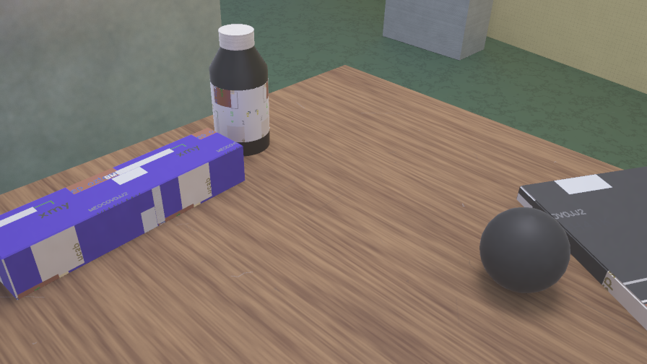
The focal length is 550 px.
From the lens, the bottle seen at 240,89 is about 476 mm away.
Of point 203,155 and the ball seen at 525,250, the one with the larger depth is point 203,155.
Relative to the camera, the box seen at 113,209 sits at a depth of 384 mm.
